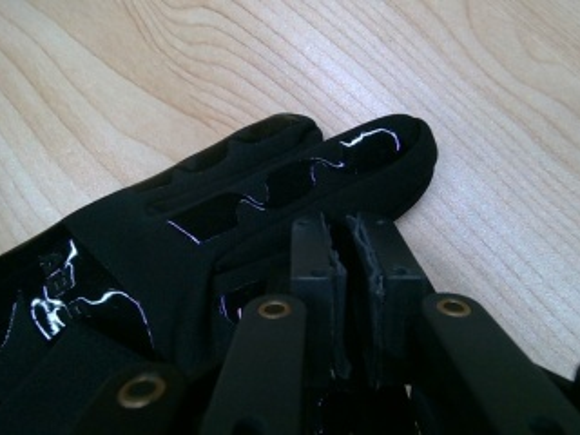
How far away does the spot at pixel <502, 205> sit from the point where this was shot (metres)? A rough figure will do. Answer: 0.11 m.
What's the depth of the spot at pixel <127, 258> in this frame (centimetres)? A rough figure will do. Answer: 10 cm.
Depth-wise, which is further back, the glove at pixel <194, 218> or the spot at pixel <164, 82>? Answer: The spot at pixel <164, 82>.
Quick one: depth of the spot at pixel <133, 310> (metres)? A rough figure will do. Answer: 0.10 m.
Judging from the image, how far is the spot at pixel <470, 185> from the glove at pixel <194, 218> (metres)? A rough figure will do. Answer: 0.08 m.
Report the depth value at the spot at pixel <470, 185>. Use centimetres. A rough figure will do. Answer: 12 cm.
